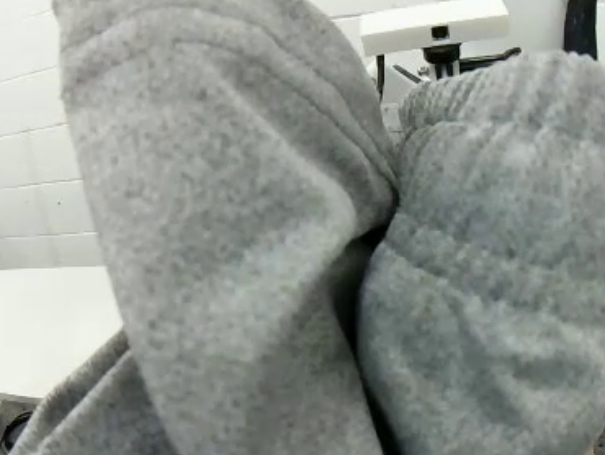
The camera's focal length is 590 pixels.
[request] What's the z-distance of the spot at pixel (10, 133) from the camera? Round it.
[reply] 1.9 m
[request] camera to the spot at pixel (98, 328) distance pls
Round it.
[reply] 1.1 m
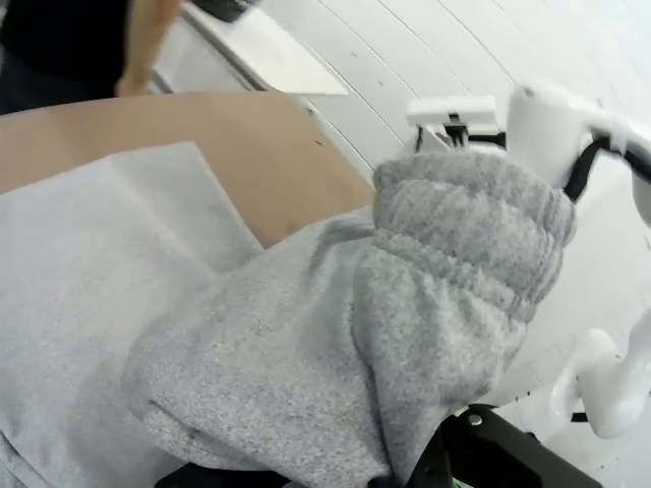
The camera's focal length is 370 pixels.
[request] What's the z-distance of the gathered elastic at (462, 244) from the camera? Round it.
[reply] 0.1 m
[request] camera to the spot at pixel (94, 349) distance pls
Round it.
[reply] 0.2 m
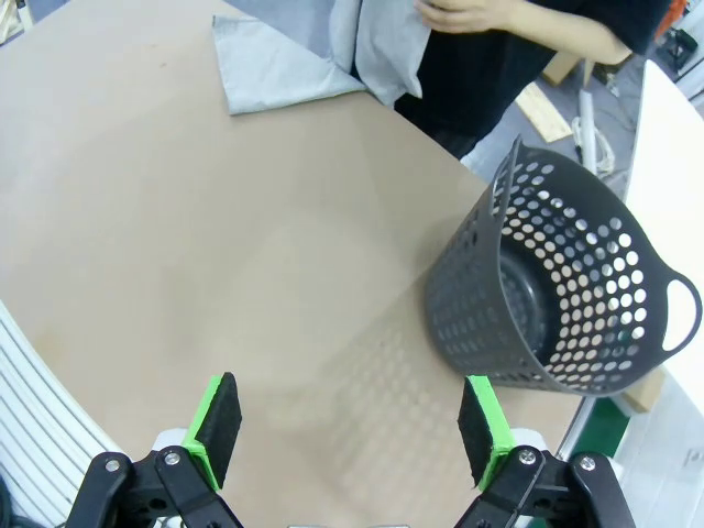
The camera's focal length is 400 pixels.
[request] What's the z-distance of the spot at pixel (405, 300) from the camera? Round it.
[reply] 0.5 m
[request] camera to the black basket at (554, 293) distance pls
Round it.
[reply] 0.5 m
